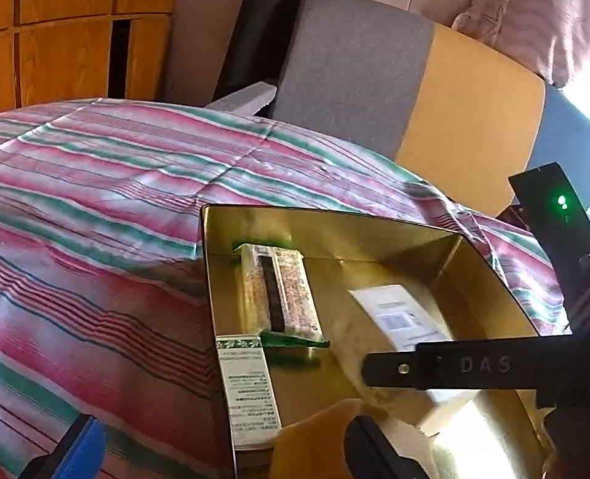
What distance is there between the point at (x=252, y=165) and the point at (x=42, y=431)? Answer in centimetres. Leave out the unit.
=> 40.2
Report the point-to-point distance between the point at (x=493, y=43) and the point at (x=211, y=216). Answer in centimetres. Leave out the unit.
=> 119.9
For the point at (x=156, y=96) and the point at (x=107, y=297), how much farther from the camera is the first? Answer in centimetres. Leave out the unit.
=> 102.8
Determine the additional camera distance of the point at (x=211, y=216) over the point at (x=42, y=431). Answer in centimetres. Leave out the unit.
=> 14.2
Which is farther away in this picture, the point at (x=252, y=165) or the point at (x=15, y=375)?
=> point at (x=252, y=165)
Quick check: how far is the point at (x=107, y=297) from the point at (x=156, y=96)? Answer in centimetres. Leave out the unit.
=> 123.6
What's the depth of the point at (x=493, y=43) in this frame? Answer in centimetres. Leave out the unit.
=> 99.5
